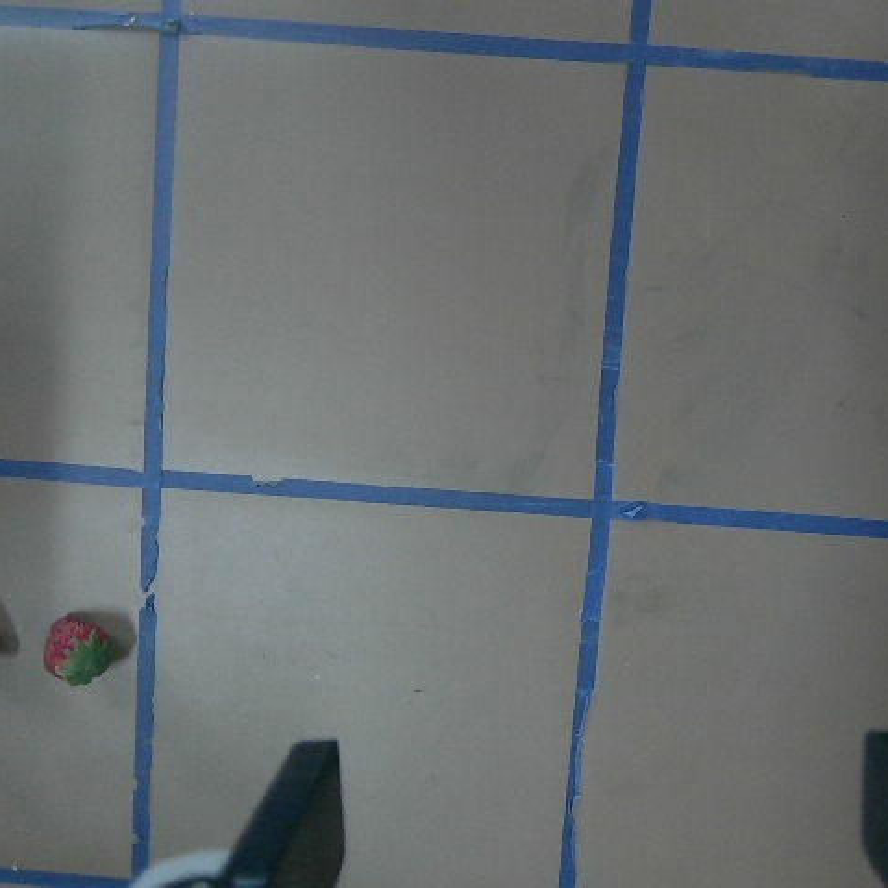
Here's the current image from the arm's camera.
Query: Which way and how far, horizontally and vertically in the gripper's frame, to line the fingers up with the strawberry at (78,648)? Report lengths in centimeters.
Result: left: 25.4 centimetres, then down: 7.9 centimetres
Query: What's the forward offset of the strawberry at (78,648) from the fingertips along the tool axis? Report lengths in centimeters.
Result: 28.2 centimetres
